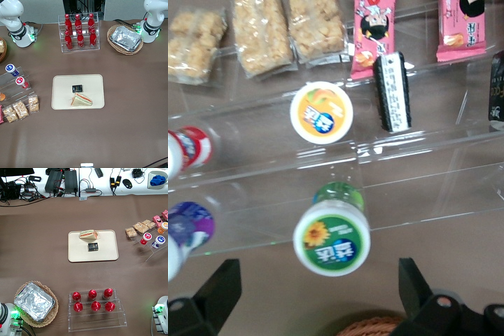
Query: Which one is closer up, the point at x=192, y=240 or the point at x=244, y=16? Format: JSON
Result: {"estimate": "point at x=192, y=240"}
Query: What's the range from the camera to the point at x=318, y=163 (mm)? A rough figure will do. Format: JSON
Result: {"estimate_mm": 269}
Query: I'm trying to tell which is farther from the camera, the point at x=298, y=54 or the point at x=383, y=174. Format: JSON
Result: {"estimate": "point at x=383, y=174"}
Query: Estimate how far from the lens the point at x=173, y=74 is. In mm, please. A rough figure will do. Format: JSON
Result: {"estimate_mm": 349}
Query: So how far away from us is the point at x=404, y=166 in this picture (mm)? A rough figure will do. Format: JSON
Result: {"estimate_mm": 411}
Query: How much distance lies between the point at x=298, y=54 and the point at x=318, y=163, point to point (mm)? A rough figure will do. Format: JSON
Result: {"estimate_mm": 156}
